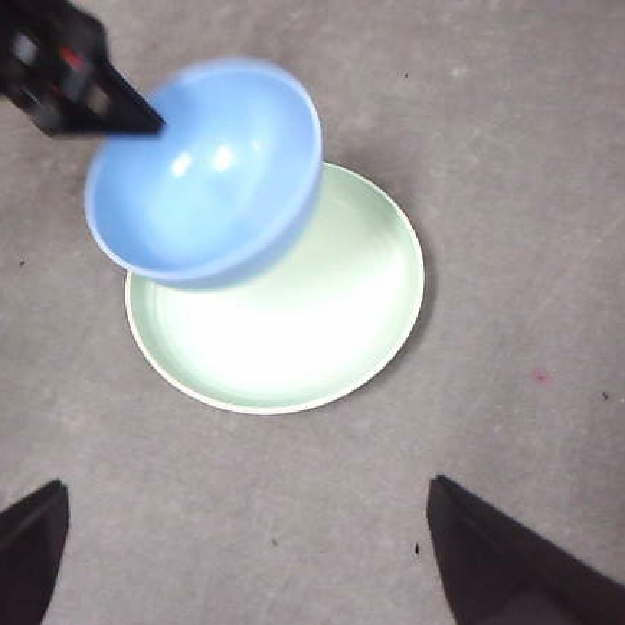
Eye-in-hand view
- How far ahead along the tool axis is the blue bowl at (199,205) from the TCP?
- Approx. 31.6 cm.
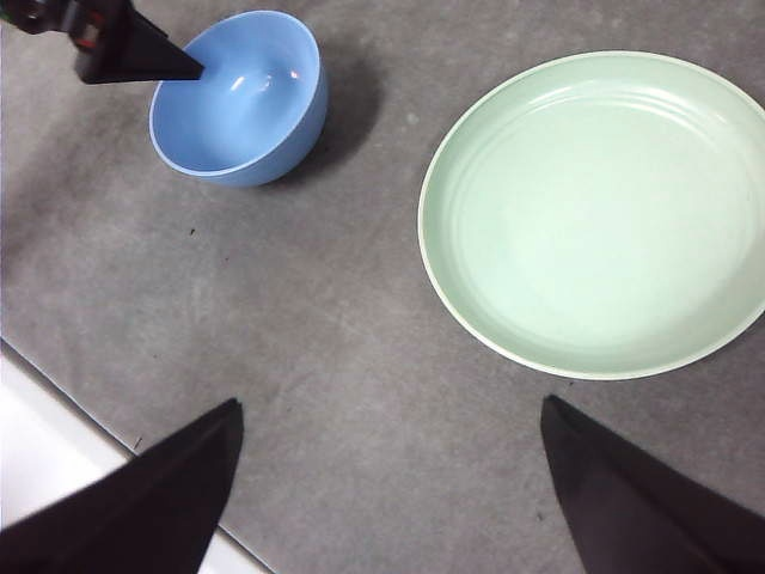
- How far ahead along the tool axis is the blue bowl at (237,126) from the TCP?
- Approx. 34.4 cm.
